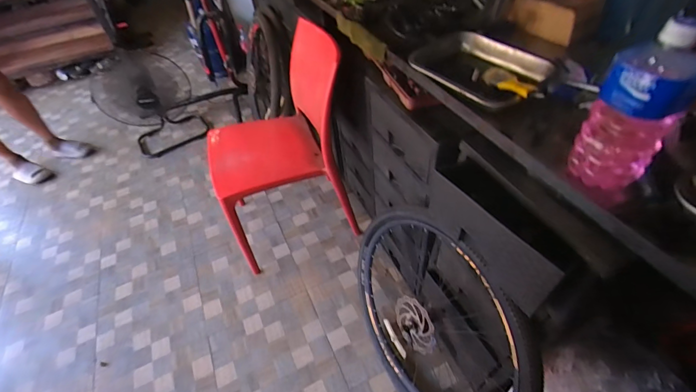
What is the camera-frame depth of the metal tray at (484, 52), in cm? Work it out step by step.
Opposite edges: (408, 58), (553, 69)
Actual size parallel to the image plane ≈ 29.3 cm
Apparent size = √((553 − 408)² + (69 − 58)²) = 145 px
Focal length ≈ 340 px
Distance from the camera = focal length × actual size ÷ apparent size = 340 × 29.3 ÷ 145 = 68.7 cm
